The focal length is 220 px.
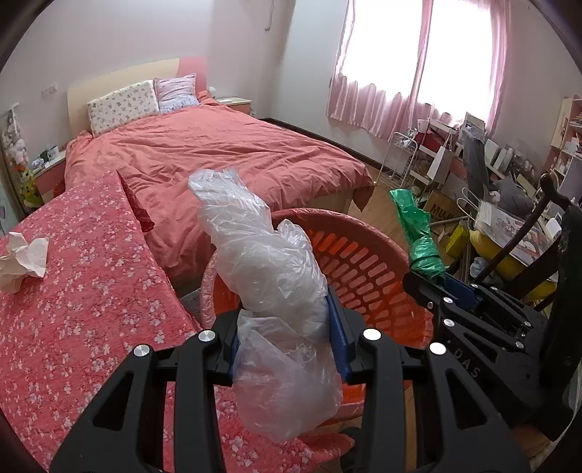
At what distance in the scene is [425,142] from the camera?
56.97 inches

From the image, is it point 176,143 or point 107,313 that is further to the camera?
point 176,143

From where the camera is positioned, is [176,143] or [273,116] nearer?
[176,143]

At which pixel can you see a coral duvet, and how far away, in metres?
(218, 152), 1.032 metres

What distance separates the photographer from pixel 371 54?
1.610m

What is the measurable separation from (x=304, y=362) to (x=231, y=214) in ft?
0.260

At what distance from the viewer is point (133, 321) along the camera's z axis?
0.539ft

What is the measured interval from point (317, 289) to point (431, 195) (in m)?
1.797

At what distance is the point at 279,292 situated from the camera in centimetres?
9.9

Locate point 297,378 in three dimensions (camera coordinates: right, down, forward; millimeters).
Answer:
(3, 63, 86)

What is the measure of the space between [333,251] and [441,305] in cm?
25.8

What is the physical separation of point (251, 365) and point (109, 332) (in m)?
0.172

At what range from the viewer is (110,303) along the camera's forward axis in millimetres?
169

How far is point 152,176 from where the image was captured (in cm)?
80.7

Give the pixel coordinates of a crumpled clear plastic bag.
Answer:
[264,262]

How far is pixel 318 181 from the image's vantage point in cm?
91.3

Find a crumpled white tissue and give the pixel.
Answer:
(22,259)

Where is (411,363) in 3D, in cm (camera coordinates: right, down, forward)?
(4.2, 4.4, 6.1)

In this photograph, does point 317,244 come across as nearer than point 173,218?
Yes

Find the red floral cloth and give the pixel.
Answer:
(90, 291)

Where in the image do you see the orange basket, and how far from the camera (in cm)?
[366,254], 33.8 cm

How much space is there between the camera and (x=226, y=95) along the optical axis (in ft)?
7.483
